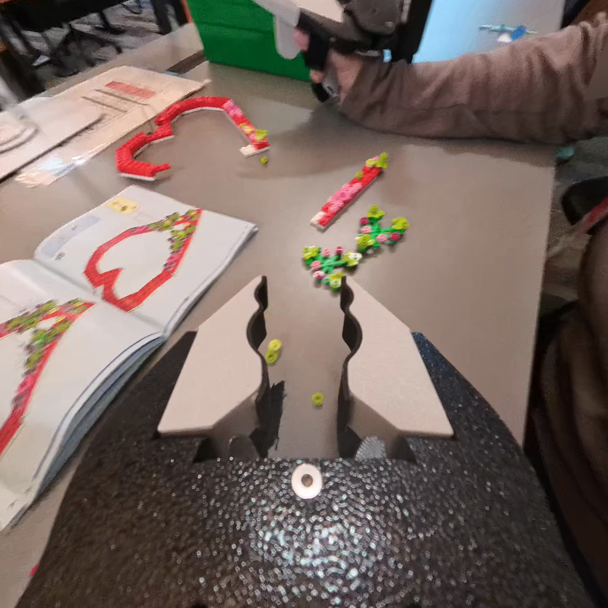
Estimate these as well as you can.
Can you tell if the red strip at (348, 194) is closer to the camera than the point at (103, 421)? (yes/no)
Answer:
no
What's the depth to the desk at (461, 295)? Tell me briefly.
Answer:
Close to 20.0 centimeters.
Please determine how far apart the point at (275, 324) and the desk at (461, 295) are. Tell me briefly.
Answer:
About 14.7 centimeters, straight-line.
What's the camera's distance to the open manual at (132, 263)? Tell me briefly.
Answer:
Close to 22.5 centimeters.
depth from camera for the point at (526, 260)
Tell me briefly.
Answer:
Approximately 21.3 centimeters.
Does the green sprig at (329, 263) or the point at (302, 457) sit farther from the camera? Tell me briefly.
Answer:
That's the green sprig at (329, 263).
